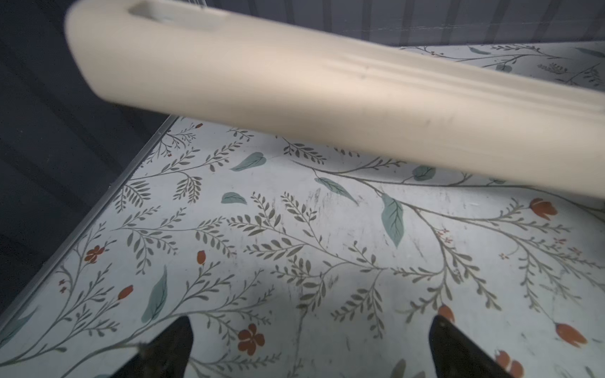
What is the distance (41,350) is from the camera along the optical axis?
5.71 inches

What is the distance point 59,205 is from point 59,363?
0.564ft

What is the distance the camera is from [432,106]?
0.241 feet

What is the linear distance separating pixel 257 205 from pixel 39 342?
150 millimetres

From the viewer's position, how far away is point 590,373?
103 millimetres

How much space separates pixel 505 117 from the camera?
74 mm

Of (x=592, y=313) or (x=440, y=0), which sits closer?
(x=592, y=313)

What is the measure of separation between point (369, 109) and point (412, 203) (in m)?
0.12

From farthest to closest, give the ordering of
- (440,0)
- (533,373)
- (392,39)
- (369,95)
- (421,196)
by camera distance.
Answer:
1. (392,39)
2. (440,0)
3. (421,196)
4. (533,373)
5. (369,95)

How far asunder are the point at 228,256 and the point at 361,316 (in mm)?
92

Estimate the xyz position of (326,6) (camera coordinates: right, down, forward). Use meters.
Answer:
(0.035, -0.245, 0.344)

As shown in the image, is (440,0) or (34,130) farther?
(440,0)

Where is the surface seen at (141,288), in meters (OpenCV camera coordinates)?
(-0.105, 0.061, 0.159)

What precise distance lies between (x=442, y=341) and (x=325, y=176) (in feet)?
0.43

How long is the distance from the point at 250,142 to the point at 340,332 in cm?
17.2

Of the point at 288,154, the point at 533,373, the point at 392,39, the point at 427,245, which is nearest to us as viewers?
the point at 533,373

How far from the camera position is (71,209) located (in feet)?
0.85

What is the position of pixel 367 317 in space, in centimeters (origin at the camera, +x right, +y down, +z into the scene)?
(3.6, 6.7, 12.9)

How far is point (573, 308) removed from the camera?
11.8 cm

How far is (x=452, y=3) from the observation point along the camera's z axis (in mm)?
306

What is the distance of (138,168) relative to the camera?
0.23 meters

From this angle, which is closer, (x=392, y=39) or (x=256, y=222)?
(x=256, y=222)

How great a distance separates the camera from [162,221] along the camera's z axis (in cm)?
19.0
